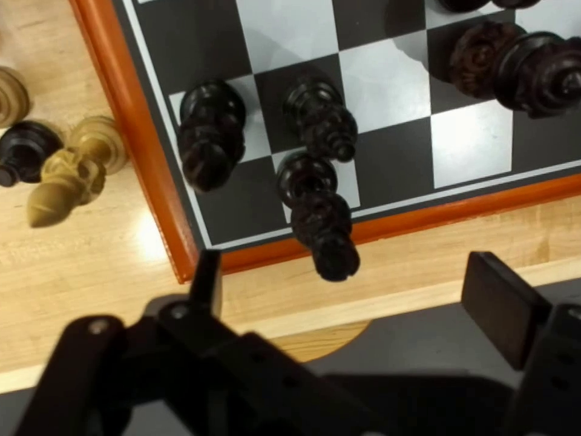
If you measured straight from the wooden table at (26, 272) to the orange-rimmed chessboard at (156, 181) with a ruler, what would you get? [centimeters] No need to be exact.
11 cm

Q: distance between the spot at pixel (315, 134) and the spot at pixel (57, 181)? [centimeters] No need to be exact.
10 cm

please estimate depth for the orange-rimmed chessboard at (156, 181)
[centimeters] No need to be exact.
23 cm

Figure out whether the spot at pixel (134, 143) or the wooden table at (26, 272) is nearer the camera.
the spot at pixel (134, 143)

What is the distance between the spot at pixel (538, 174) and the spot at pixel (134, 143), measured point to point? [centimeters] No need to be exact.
21 cm

